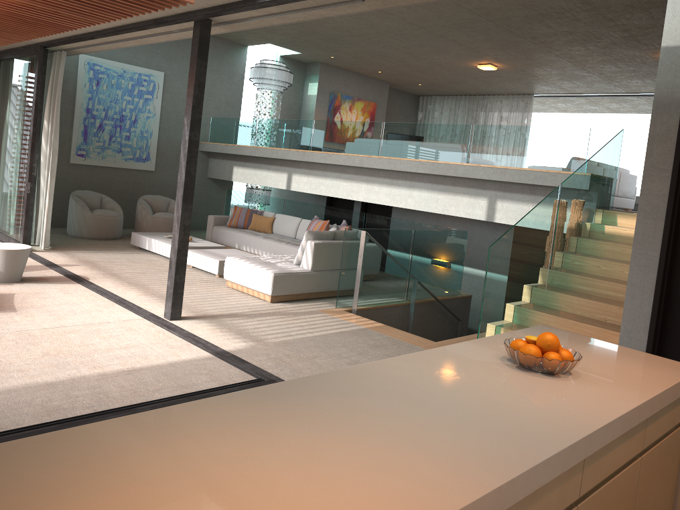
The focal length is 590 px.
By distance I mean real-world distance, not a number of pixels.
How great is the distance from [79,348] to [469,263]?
7138 millimetres

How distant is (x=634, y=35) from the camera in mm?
8990

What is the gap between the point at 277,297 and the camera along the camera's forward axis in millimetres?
7134

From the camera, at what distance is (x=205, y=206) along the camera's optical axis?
13.3m

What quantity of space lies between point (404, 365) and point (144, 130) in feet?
35.7

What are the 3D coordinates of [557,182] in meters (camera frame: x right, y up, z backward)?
(2.69, 0.90, -7.28)

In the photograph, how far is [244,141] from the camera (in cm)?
1211

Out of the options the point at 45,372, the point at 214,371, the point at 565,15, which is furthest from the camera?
the point at 565,15

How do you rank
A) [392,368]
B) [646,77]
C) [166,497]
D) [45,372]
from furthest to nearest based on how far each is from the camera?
1. [646,77]
2. [45,372]
3. [392,368]
4. [166,497]

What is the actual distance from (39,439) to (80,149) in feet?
35.4

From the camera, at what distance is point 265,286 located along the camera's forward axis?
7.07 meters

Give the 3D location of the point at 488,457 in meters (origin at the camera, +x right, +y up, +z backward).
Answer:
(0.40, -0.54, -1.65)

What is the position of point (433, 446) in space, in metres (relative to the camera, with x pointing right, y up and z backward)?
(0.26, -0.52, -1.68)

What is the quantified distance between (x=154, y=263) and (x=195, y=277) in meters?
1.03

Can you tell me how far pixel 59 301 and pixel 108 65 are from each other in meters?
6.69

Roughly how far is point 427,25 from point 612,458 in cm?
895

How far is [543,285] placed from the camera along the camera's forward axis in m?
6.35

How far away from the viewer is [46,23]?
18.8ft

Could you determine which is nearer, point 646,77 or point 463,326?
point 463,326

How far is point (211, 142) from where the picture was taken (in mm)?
12950

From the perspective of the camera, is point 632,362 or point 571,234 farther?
point 571,234

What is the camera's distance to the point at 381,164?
9.26m
